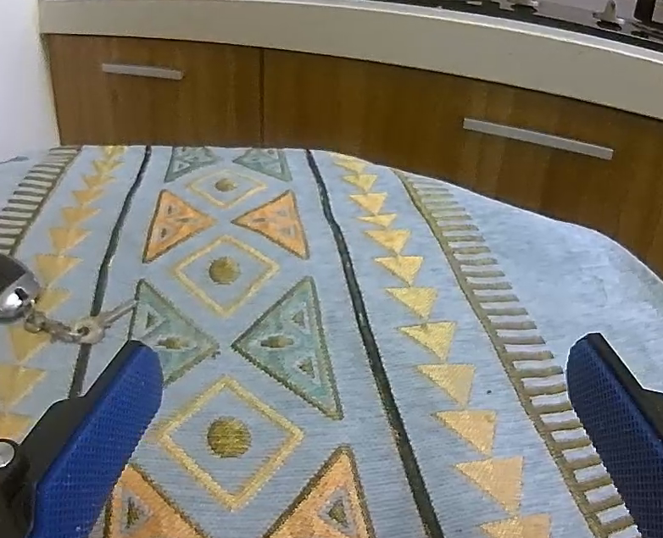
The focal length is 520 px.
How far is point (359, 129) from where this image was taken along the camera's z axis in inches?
20.36

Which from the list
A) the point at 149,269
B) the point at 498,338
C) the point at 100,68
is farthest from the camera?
the point at 100,68

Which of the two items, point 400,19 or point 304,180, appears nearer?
point 304,180

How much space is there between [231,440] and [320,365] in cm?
5.4

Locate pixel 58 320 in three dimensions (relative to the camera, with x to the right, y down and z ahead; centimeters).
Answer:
(-13.2, 2.8, 22.8)

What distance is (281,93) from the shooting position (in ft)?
1.75

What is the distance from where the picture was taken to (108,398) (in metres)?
0.09

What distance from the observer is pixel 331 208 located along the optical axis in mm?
331

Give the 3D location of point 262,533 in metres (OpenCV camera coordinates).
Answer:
(-0.024, 0.090, 0.159)

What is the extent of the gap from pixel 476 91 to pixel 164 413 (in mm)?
384

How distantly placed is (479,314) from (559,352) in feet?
0.15

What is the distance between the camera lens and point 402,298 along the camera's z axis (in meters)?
0.26

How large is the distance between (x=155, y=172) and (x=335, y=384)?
0.23m

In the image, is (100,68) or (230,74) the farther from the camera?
(100,68)

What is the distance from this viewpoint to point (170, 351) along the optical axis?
0.22 metres

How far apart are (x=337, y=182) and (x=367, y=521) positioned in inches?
9.83

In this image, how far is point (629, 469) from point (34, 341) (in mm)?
236

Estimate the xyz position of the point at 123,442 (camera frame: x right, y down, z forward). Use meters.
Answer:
(-0.042, 0.036, 0.095)

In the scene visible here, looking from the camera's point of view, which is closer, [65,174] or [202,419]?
[202,419]

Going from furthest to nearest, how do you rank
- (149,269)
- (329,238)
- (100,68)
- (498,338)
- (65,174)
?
1. (100,68)
2. (65,174)
3. (329,238)
4. (149,269)
5. (498,338)

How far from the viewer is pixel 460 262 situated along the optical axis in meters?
0.29

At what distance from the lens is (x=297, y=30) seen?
47.5cm

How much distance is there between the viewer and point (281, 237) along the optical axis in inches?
11.77
